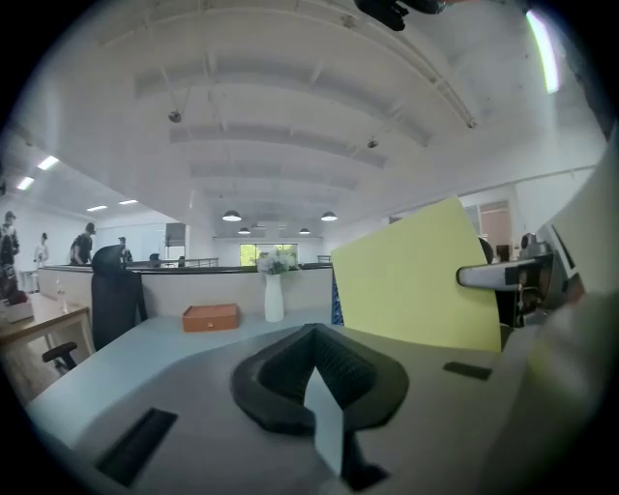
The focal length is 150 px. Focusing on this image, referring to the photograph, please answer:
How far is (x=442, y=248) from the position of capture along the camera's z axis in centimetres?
16.8

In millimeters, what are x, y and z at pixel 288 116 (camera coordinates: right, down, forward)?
(-466, -2611, 2250)

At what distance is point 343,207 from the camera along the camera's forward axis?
5.96 meters

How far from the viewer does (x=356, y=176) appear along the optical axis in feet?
14.69

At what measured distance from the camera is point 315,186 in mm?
4885

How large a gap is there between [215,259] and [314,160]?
5.82 metres

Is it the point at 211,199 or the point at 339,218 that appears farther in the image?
the point at 339,218

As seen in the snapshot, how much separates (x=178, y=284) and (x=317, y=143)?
378.4 centimetres

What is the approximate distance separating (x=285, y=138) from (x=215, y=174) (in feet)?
7.95

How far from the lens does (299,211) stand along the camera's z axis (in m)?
6.61

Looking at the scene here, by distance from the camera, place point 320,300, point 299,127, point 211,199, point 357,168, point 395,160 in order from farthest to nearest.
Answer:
1. point 211,199
2. point 357,168
3. point 395,160
4. point 299,127
5. point 320,300

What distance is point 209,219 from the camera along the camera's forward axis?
17.421 ft

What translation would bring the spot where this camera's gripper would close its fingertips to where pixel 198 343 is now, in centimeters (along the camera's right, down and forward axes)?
(-43.2, 29.9, 29.6)

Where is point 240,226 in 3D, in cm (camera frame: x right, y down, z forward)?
(-331.2, -105.6, 626.2)

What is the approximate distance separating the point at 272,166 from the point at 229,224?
3620 mm

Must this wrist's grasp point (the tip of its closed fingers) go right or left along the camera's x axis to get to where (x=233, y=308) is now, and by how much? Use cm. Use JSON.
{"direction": "left", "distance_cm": 37.9}

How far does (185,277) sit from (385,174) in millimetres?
4890

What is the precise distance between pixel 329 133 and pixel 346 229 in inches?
152.53

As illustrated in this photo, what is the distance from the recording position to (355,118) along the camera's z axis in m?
2.24

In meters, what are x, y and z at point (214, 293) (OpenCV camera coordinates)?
(-0.513, 0.229, 0.663)

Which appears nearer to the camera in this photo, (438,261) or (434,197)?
(438,261)

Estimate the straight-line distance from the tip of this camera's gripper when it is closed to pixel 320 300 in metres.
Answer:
0.81

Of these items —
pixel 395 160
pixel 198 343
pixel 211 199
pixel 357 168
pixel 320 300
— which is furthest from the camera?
pixel 211 199

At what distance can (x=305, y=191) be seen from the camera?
521.3 centimetres

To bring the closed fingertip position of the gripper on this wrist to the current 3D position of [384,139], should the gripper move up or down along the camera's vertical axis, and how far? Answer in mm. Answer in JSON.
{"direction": "up", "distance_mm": 2604}

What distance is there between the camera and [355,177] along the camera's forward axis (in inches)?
178.99

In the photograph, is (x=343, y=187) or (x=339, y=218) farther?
(x=339, y=218)
